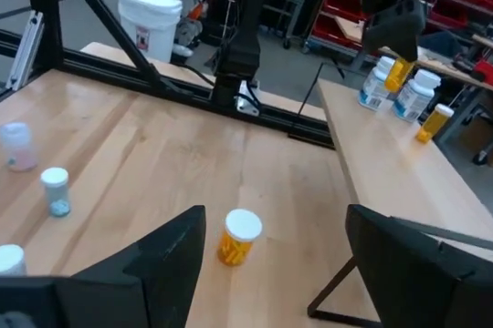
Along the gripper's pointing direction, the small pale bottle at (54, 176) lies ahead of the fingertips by 208 millimetres.
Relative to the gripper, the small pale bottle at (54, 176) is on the left.
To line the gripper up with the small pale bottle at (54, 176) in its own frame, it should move 228 millimetres left and 71 millimetres down.
